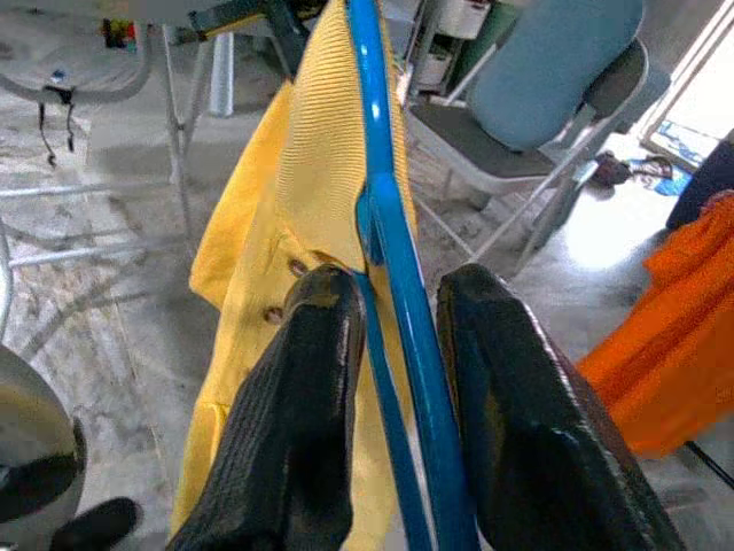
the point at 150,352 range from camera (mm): 955
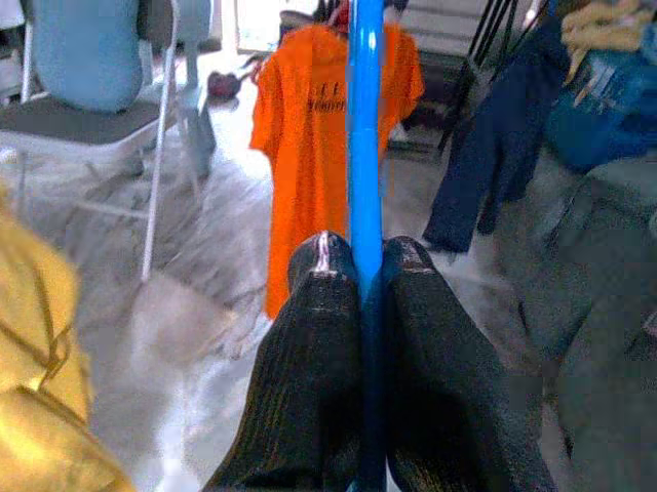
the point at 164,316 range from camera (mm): 1045
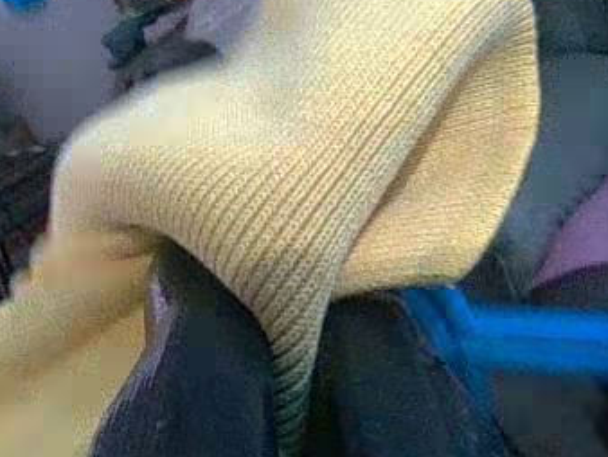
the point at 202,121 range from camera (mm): 82
